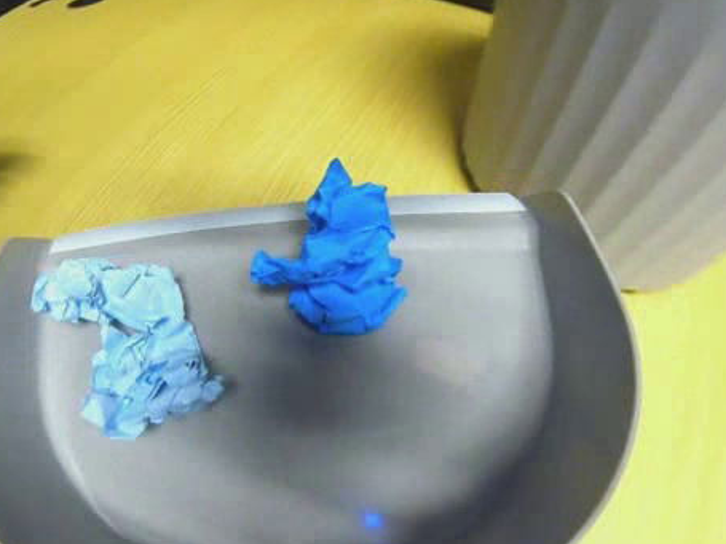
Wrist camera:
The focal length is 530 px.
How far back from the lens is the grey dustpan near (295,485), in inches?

5.3 inches.

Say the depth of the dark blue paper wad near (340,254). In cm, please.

15.6 centimetres.

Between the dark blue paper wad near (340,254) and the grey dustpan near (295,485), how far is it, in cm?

7.9 centimetres.

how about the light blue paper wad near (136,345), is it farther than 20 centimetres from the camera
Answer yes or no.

No.

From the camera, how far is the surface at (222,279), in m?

0.166 metres.

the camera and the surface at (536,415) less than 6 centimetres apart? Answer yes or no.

No.

